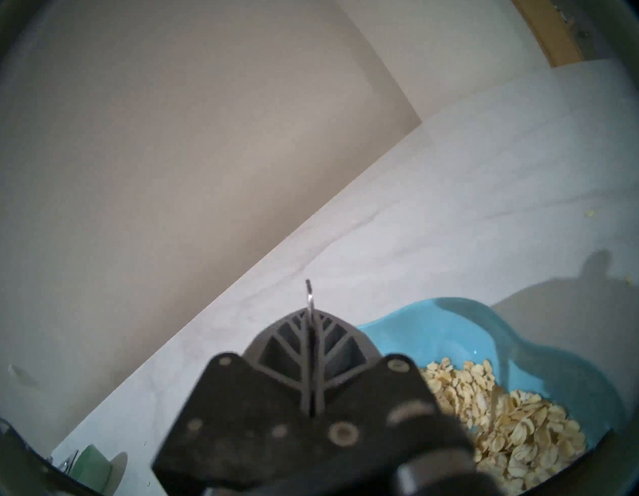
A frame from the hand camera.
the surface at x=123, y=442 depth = 0.340 metres
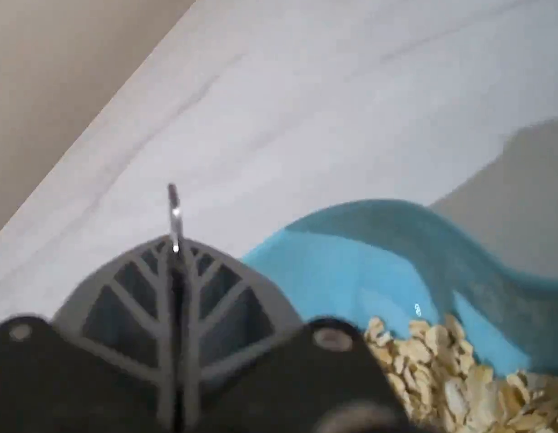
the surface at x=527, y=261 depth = 0.143 metres
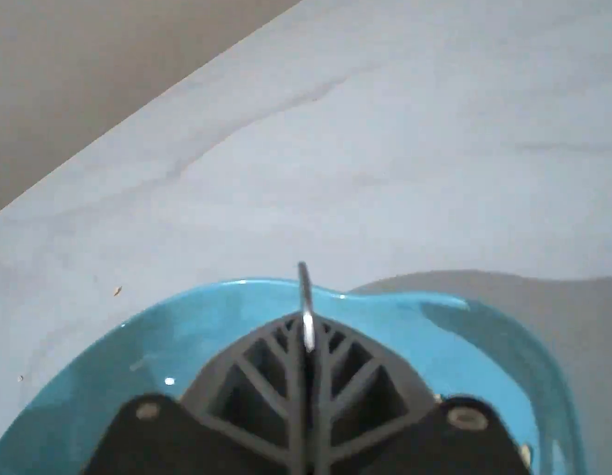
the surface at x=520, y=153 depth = 0.226 metres
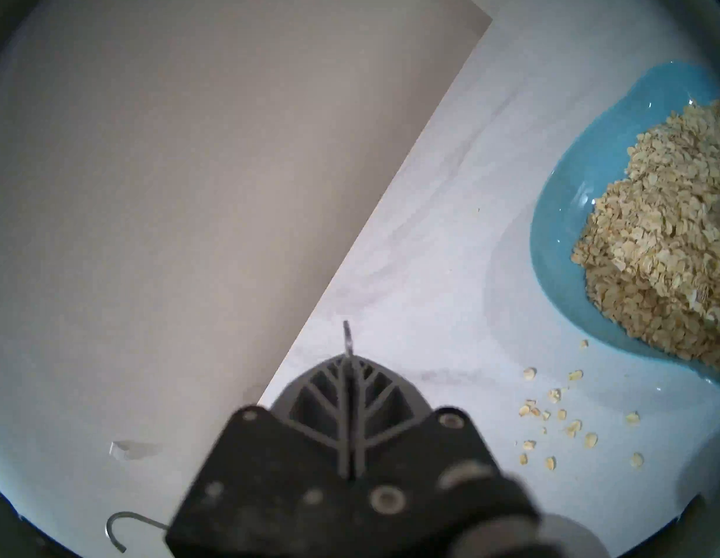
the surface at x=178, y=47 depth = 0.657 metres
